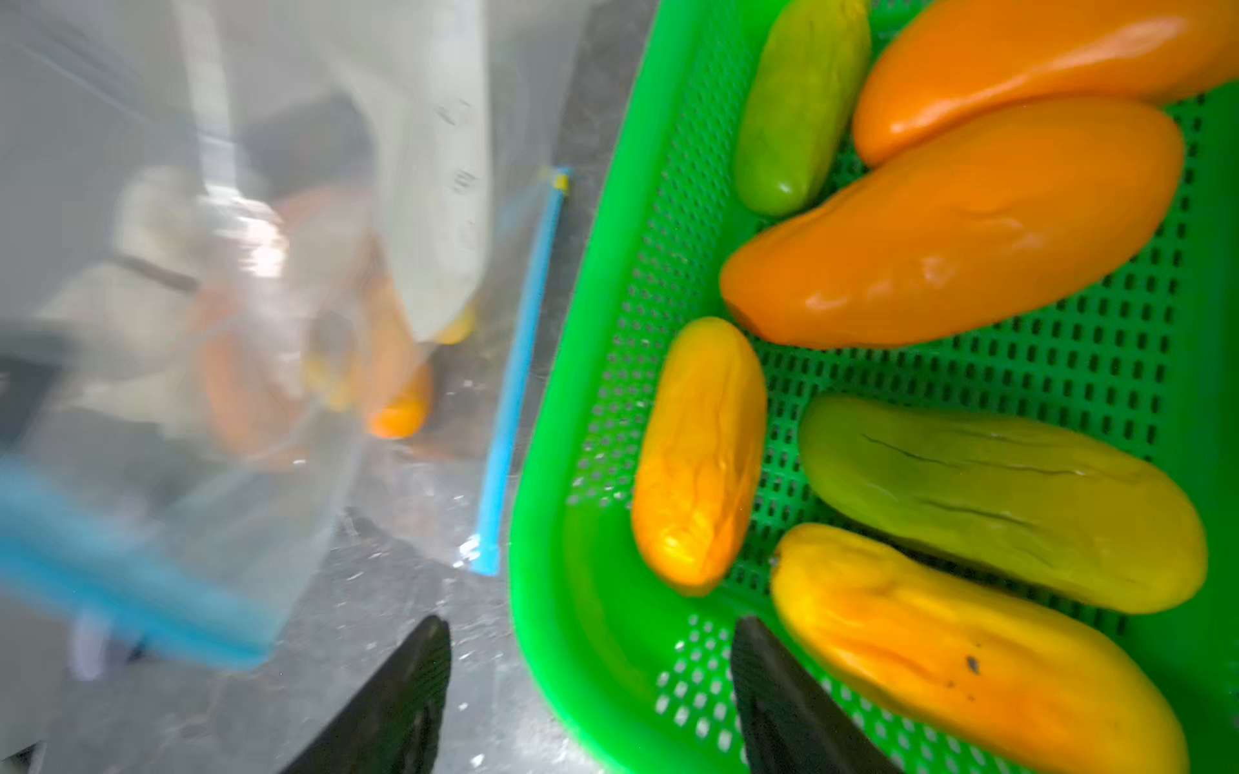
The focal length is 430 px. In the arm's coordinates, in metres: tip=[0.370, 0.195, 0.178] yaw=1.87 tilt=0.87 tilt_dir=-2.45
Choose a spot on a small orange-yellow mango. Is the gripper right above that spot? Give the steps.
Small orange-yellow mango: at (698, 455)
Going straight down, the gripper lands at: (702, 589)
Error right in the picture ≈ 0.005 m
Error up in the picture ≈ 0.052 m
Picture right, in the arm's axes = (cos(yaw), sin(yaw)) = (cos(1.87), sin(1.87)) = (-0.295, 0.956)
Picture up, in the arm's axes = (-sin(yaw), cos(yaw)) = (-0.956, -0.295)
Move = error right * picture right + error up * picture up = 0.005 * (-0.295, 0.956) + 0.052 * (-0.956, -0.295) = (-0.051, -0.011) m
New position = tip + move = (0.370, 0.195) + (-0.051, -0.011) = (0.319, 0.184) m
Length of the move = sqrt((-0.051)^2 + (-0.011)^2) = 0.052 m
Lined up (within 0.02 m)? 0.052 >= 0.02, so no
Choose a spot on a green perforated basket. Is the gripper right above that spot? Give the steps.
Green perforated basket: at (557, 402)
Going straight down, the gripper lands at: (702, 589)
Error right in the picture ≈ -0.041 m
Error up in the picture ≈ 0.068 m
Picture right, in the arm's axes = (cos(yaw), sin(yaw)) = (cos(1.87), sin(1.87)) = (-0.295, 0.956)
Picture up, in the arm's axes = (-sin(yaw), cos(yaw)) = (-0.956, -0.295)
Move = error right * picture right + error up * picture up = -0.041 * (-0.295, 0.956) + 0.068 * (-0.956, -0.295) = (-0.053, -0.059) m
New position = tip + move = (0.370, 0.195) + (-0.053, -0.059) = (0.317, 0.136) m
Length of the move = sqrt((-0.053)^2 + (-0.059)^2) = 0.079 m
Lined up (within 0.02 m)? 0.079 >= 0.02, so no
